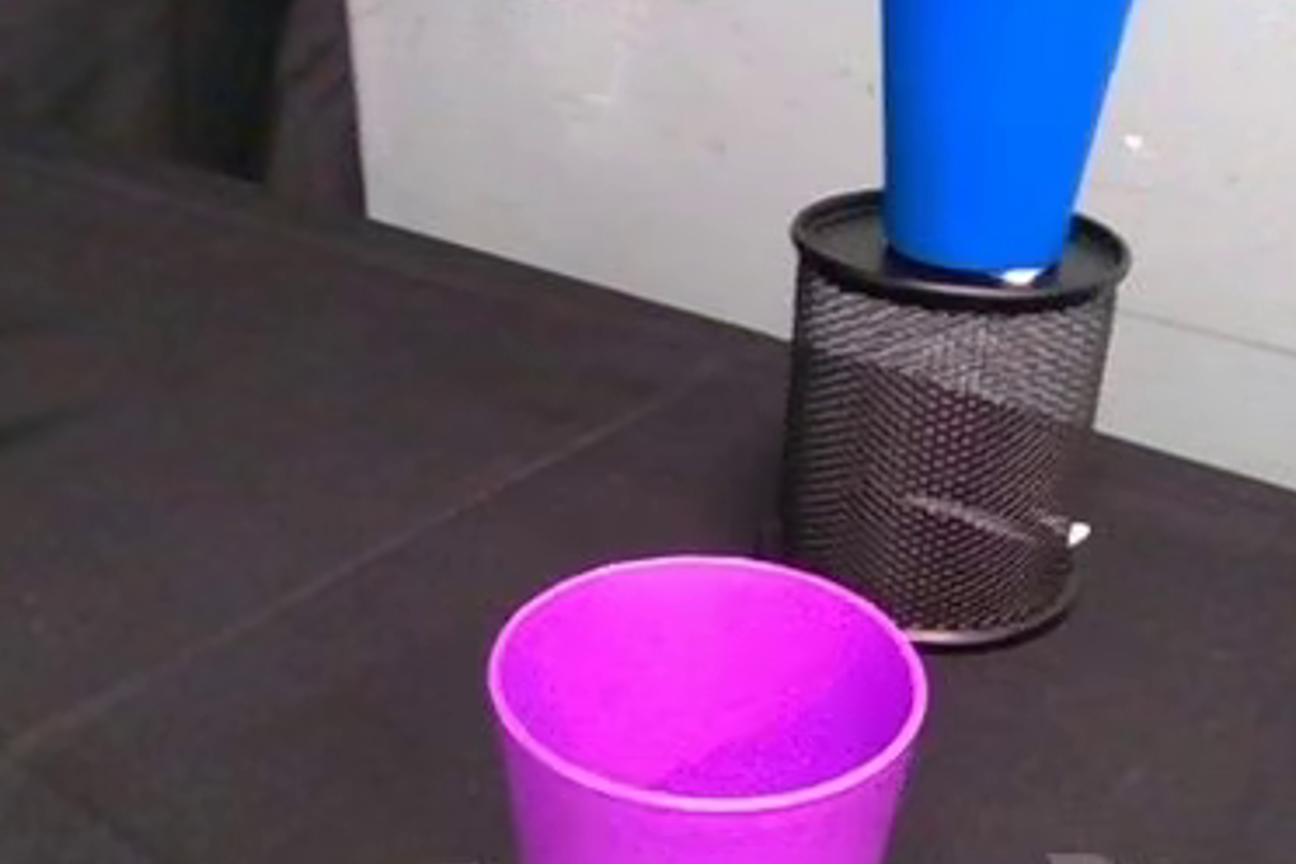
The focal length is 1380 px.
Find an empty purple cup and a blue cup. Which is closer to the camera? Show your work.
Empty purple cup: pixel (708, 743), depth ≈ 23.8 cm
Blue cup: pixel (1005, 60), depth ≈ 30.1 cm
Depths: 23.8 < 30.1
Closer to the camera: empty purple cup
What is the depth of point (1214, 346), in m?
0.72
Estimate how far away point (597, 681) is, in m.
0.23
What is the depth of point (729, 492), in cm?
43.2
